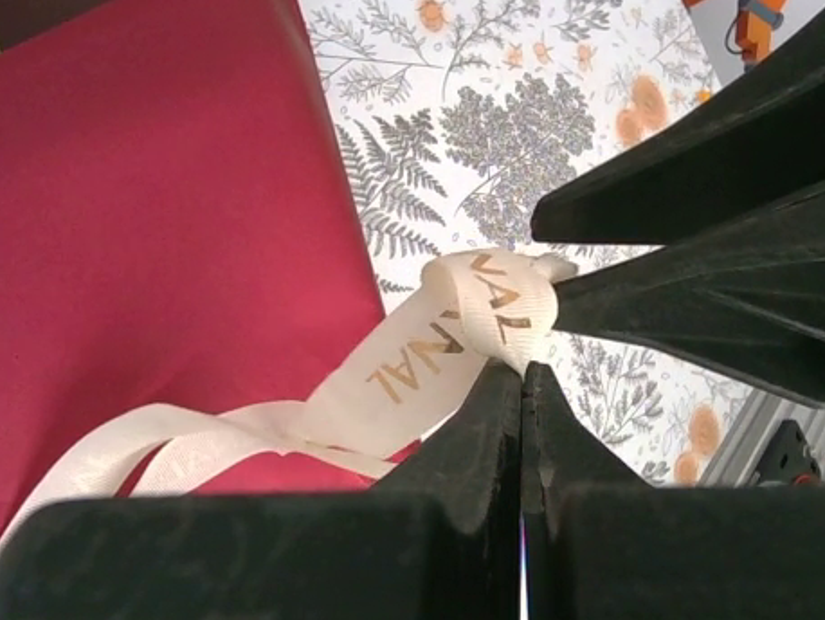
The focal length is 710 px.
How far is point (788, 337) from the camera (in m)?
0.17
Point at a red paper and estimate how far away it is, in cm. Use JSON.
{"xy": [155, 244], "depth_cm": 26.8}
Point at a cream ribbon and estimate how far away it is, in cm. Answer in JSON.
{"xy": [483, 307], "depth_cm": 15.2}
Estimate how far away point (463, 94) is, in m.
0.44
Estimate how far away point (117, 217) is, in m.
0.26
